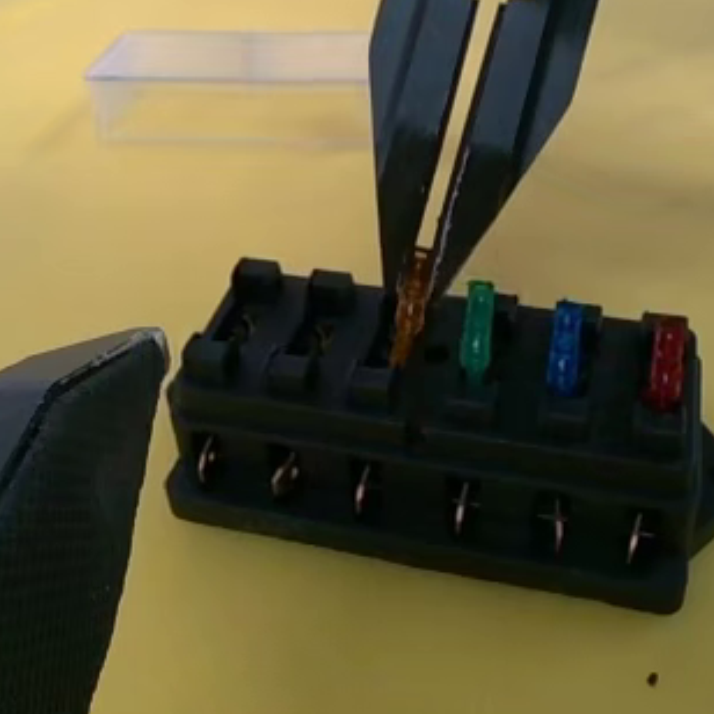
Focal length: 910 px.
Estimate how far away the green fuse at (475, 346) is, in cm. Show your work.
Physical size ≈ 1.8 cm
Endpoints: (472, 383), (481, 282)
Size in pixels = sqrt((481 - 472)^2 + (383 - 282)^2) = 101 px
Distance from the camera = focal length * physical size / size in pixels = 910 * 1.8 / 101 = 16.2 cm
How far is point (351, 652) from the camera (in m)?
0.150
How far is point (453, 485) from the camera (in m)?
0.157
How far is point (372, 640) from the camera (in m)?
0.152
